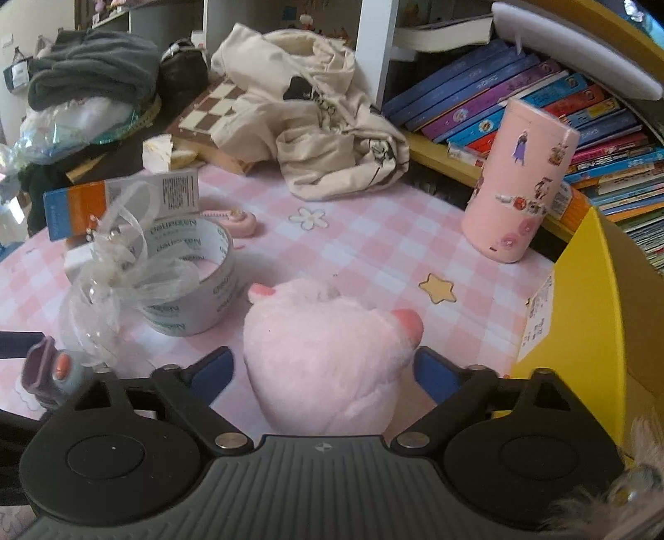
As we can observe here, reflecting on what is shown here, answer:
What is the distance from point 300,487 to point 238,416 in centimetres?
13.8

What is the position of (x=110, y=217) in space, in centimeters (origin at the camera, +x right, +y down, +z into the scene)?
(-10.9, -3.0, 13.1)

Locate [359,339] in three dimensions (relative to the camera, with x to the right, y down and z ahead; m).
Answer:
(0.013, 0.022, 0.106)

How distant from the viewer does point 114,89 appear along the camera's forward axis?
303mm

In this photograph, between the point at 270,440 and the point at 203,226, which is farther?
the point at 203,226

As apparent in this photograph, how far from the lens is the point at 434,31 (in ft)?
0.899

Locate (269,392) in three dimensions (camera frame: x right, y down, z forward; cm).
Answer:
(-1.9, 4.2, 10.7)

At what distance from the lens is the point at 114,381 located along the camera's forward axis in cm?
7.1

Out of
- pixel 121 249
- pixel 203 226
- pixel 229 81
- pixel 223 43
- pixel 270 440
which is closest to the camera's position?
pixel 270 440

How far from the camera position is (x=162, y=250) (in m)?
0.219

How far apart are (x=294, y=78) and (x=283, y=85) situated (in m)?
0.014

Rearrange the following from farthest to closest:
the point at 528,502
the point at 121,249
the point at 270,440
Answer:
the point at 121,249 > the point at 270,440 > the point at 528,502

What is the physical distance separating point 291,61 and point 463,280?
300mm

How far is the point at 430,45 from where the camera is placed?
11.42 inches

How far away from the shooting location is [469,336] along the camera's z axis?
223 mm

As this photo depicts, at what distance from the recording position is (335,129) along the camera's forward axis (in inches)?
13.14

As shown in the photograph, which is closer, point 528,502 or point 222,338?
point 528,502

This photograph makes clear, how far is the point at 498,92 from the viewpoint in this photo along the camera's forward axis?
310 millimetres

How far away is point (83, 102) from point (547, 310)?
0.577 meters

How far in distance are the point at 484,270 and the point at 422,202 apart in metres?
0.118

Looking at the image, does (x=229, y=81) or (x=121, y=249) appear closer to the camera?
(x=121, y=249)

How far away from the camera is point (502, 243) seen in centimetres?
27.9

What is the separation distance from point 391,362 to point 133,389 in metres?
0.086
